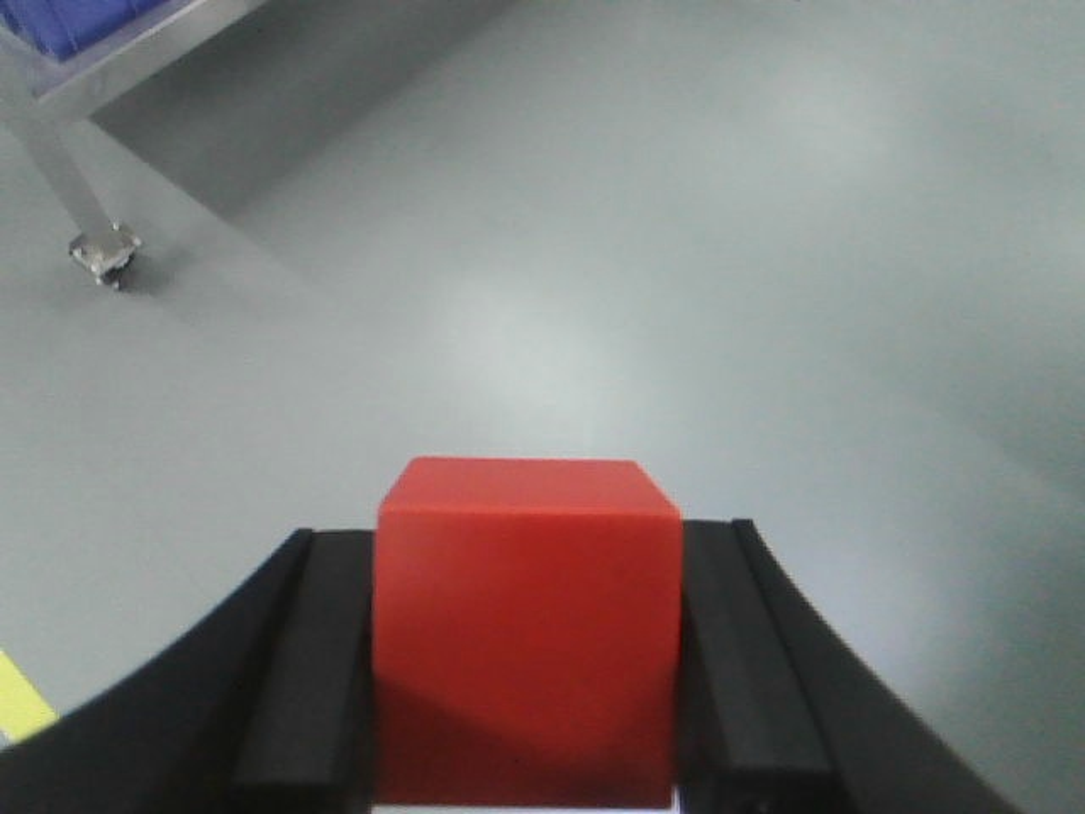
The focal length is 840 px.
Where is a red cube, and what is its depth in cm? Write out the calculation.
Location: (529, 575)
Edges: (373, 630), (678, 635)
Size in pixels = sqrt((678 - 373)^2 + (635 - 630)^2) = 305 px
Actual size ≈ 3.4 cm
Depth = focal length * actual size / size in pixels = 840 * 3.4 / 305 = 9.4 cm
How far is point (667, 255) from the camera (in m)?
1.370
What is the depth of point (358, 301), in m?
1.319
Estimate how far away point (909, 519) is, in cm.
116.0
